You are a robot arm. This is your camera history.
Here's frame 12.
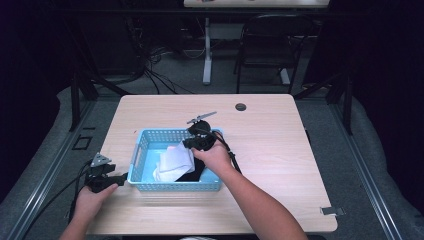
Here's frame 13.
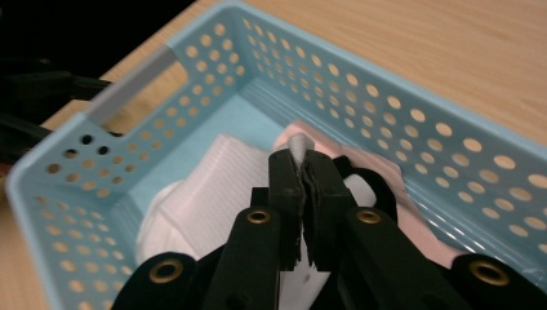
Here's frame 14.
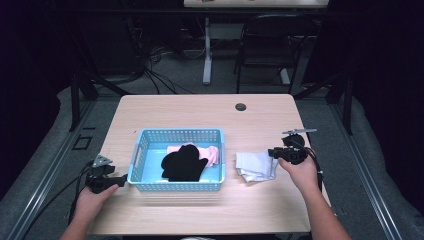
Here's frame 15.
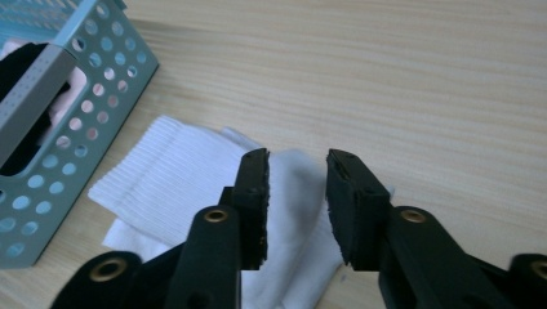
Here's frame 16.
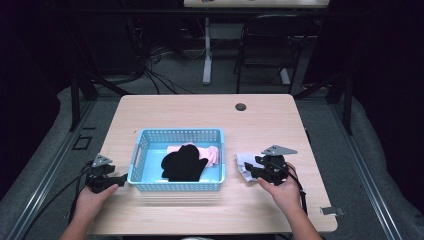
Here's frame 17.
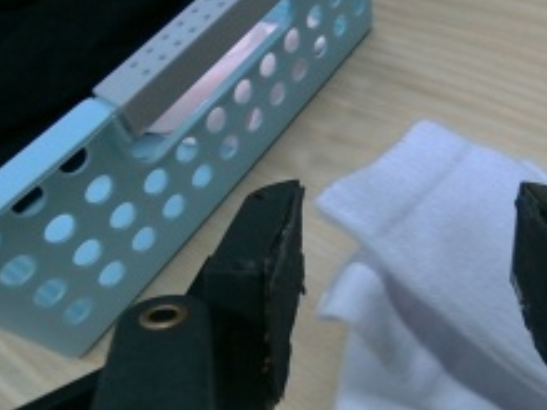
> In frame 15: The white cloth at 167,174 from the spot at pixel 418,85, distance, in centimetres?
19 cm
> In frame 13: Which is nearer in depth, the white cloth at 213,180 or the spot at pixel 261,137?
the white cloth at 213,180
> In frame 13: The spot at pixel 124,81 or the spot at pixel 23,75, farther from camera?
the spot at pixel 23,75
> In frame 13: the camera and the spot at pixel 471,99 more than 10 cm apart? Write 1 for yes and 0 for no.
1
